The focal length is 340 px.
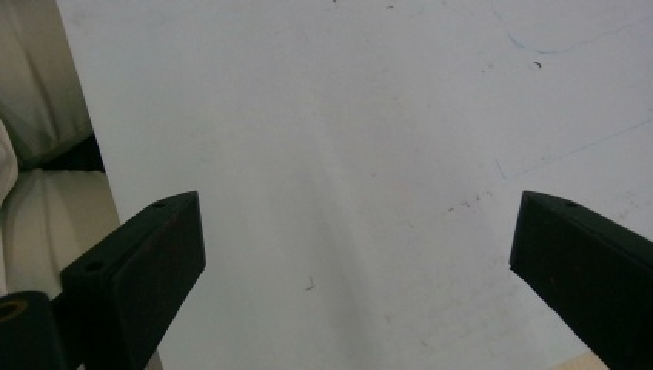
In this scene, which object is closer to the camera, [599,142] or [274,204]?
[274,204]

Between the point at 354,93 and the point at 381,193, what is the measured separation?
73 mm

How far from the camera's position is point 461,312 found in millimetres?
210

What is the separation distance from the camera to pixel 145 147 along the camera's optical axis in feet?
0.722

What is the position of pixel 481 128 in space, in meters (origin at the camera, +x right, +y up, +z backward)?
(0.110, 0.039, -0.235)

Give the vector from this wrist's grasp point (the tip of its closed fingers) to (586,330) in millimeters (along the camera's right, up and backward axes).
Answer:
(50, -26, 37)

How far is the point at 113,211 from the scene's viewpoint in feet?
1.095

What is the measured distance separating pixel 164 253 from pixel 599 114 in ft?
0.980

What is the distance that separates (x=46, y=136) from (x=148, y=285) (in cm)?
40.7

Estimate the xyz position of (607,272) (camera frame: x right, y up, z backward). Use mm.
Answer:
(58, -18, -68)

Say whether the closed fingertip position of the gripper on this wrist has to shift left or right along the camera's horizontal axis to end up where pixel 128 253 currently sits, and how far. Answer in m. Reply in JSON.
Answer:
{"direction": "left", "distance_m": 0.046}

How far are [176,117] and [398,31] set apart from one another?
169 millimetres

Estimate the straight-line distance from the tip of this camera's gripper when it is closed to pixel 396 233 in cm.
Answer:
11.4

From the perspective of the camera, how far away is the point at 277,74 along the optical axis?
0.234m

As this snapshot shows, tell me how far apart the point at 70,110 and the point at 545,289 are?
0.454 m

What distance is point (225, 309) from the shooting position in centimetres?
20.4

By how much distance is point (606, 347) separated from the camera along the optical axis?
0.070 metres

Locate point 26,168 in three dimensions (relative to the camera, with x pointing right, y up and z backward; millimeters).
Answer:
(-317, 17, -353)

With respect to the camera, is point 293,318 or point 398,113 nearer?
point 293,318

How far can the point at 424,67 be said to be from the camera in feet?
0.793

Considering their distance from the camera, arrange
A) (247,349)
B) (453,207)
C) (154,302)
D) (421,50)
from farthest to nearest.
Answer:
1. (421,50)
2. (453,207)
3. (247,349)
4. (154,302)

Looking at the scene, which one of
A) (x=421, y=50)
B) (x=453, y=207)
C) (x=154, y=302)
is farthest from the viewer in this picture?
(x=421, y=50)

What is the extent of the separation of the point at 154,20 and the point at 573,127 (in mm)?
310

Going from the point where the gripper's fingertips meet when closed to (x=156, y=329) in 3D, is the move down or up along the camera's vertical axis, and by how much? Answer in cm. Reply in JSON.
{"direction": "down", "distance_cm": 2.4}

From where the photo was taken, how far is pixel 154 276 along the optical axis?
6.9 centimetres

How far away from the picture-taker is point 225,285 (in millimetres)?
206
